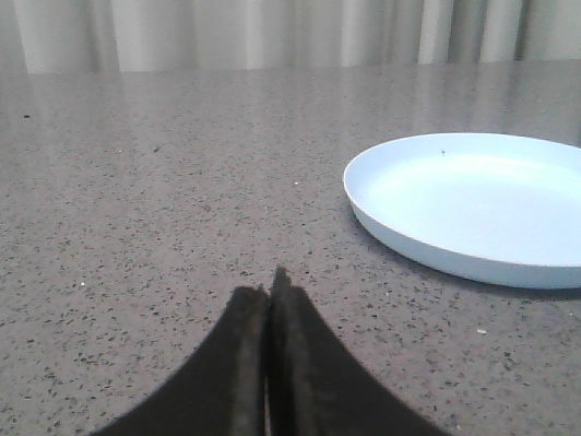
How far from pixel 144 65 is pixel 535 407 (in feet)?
2.120

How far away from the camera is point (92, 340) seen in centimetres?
23.2

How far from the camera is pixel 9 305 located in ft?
0.837

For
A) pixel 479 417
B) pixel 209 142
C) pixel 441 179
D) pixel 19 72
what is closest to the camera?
pixel 479 417

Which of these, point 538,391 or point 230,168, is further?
point 230,168

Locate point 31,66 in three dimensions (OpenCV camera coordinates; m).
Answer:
(-0.344, -0.202, 0.699)

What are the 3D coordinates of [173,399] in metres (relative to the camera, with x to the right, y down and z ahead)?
(-0.016, 0.024, 0.073)

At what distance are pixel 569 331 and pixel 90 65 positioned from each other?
2.238ft

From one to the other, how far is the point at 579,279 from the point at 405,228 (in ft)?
0.306

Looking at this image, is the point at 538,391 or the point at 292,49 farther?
the point at 292,49

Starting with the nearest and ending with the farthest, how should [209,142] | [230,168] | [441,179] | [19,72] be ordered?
[441,179], [230,168], [209,142], [19,72]

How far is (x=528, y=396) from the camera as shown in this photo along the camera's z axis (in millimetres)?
204

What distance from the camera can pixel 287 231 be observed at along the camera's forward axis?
0.317 meters

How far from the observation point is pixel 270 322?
110 millimetres

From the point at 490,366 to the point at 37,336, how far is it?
19.1cm

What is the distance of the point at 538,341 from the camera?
0.231 meters

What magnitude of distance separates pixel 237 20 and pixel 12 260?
20.28 inches

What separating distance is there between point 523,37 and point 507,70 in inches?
4.23

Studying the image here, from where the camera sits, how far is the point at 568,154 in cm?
37.4

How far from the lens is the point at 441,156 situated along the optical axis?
40.2 centimetres

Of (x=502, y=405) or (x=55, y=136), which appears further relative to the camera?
(x=55, y=136)

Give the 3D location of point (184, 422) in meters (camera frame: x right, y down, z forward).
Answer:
(-0.013, 0.025, 0.067)

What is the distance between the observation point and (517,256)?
0.290m
